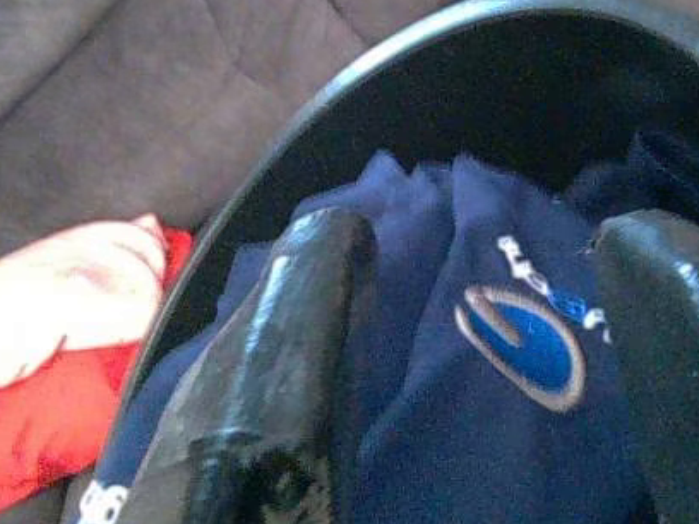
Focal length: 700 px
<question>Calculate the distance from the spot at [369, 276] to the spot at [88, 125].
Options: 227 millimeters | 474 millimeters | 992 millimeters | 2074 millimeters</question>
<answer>992 millimeters</answer>
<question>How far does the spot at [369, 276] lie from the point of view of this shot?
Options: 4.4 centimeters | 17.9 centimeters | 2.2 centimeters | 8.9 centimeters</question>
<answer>8.9 centimeters</answer>
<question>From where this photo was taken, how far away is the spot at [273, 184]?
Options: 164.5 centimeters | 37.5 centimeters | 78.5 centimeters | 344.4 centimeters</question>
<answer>37.5 centimeters</answer>
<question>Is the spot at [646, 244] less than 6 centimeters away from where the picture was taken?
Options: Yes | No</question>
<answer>No</answer>
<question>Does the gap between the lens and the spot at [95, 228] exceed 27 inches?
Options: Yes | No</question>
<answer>Yes</answer>
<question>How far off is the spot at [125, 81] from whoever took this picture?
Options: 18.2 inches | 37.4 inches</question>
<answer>37.4 inches</answer>
